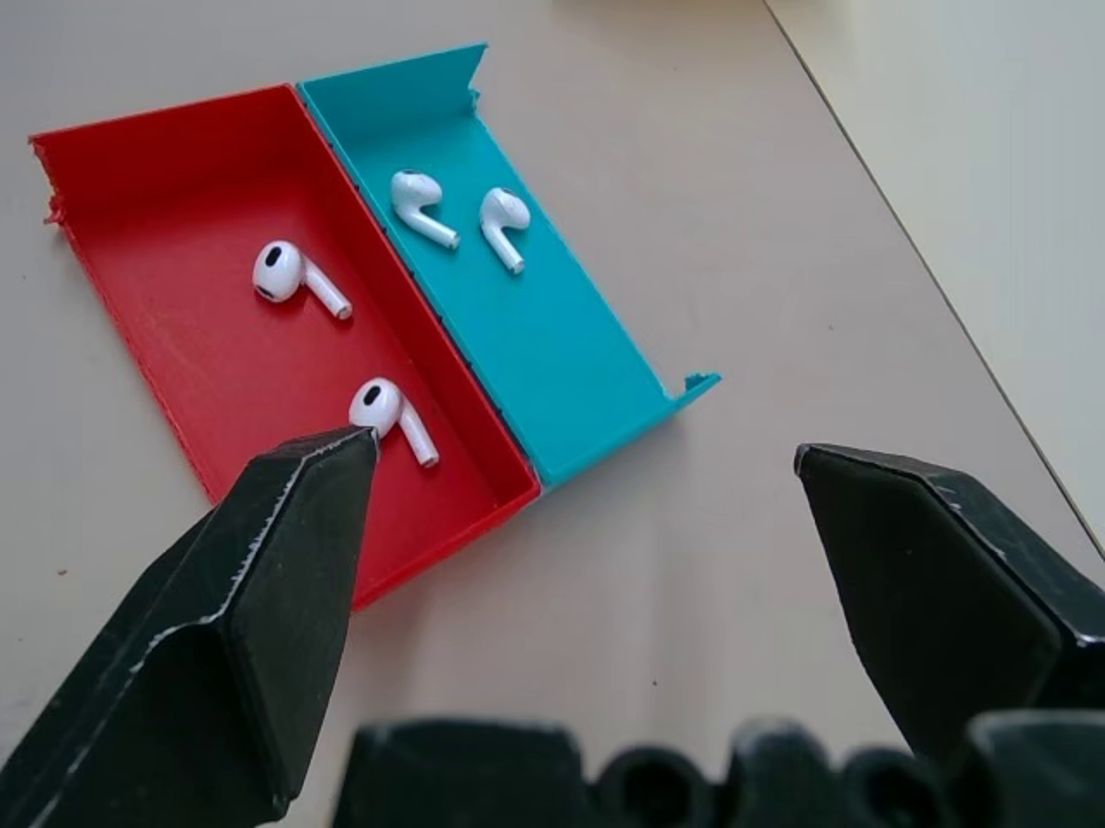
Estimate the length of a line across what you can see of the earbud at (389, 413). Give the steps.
True size ~ 2.5 cm
Edges: (356, 393), (430, 438)
Size in the image = sqrt((430 - 356)**2 + (438 - 393)**2) = 87 px
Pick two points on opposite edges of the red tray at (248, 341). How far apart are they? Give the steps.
True size ~ 7.7 cm
Edges: (157, 399), (392, 251)
Size in the image = sqrt((392 - 157)**2 + (399 - 251)**2) = 278 px
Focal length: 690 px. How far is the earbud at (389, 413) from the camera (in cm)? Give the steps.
Distance = focal length * true size / size in the image = 690 * 2.5 / 87 = 19.8 cm
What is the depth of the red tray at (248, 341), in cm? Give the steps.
Distance = focal length * true size / size in the image = 690 * 7.7 / 278 = 19.1 cm
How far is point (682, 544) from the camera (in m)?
0.22
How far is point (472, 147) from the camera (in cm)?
25.4
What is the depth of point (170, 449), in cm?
18.6
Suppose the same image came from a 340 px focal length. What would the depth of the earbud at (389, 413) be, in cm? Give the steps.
Distance = focal length * true size / size in the image = 340 * 2.5 / 87 = 9.8 cm
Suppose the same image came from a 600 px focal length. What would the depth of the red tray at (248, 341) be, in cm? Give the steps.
Distance = focal length * true size / size in the image = 600 * 7.7 / 278 = 16.6 cm
